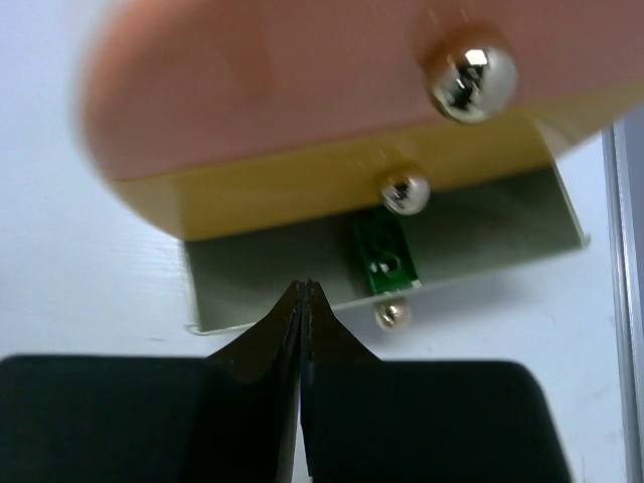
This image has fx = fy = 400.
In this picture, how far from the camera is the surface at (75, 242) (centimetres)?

about 29.7 centimetres

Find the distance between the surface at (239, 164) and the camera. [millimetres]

about 137 millimetres

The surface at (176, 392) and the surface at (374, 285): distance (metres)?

about 0.187 metres

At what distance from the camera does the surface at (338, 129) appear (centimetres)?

about 13.0 centimetres

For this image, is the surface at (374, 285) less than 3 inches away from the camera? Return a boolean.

false

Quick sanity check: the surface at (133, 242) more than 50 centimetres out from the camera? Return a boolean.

false

